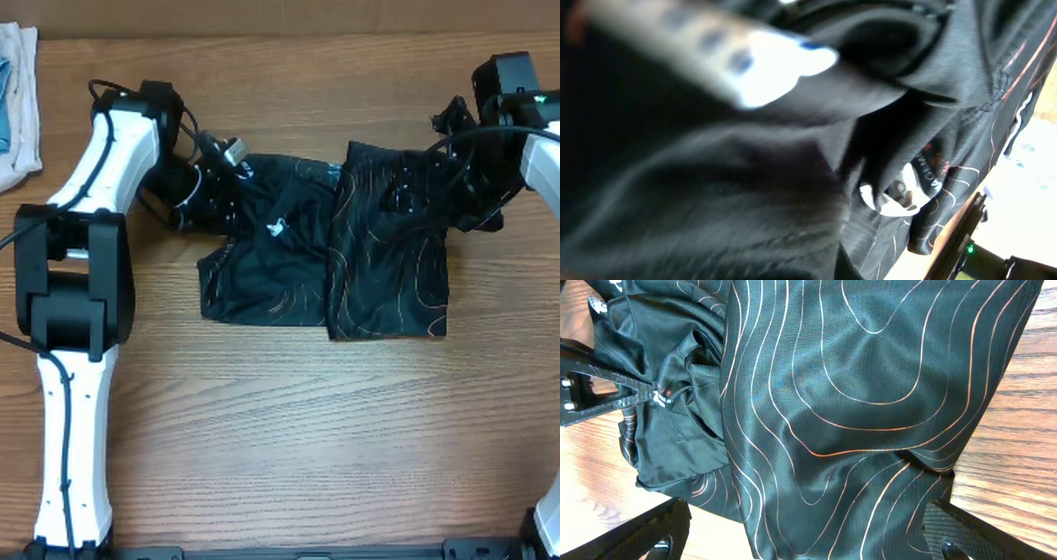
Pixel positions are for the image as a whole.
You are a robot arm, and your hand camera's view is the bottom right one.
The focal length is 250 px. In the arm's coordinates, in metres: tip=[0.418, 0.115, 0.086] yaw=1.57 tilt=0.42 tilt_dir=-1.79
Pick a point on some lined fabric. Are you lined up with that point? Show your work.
Lined fabric: pixel (855, 397)
Going straight down, the gripper lands at: (850, 444)
Gap right in the picture ≈ 0.002 m
Gap up in the picture ≈ 0.030 m
Picture right, in the arm's axes = (cos(yaw), sin(yaw)) = (cos(1.57), sin(1.57)) = (0.001, 1.000)
Picture up, in the arm's axes = (-sin(yaw), cos(yaw)) = (-1.000, 0.001)
Move = gap right × picture right + gap up × picture up = 0.002 × (0.001, 1.000) + 0.030 × (-1.000, 0.001) = (-0.030, 0.002) m
Goal = tip + move = (0.418, 0.115) + (-0.030, 0.002) = (0.388, 0.117) m
Distance to move = √((-0.030)² + 0.002²) = 0.030 m
Lined up (within 0.02 m)? 0.030 ≥ 0.02, so no
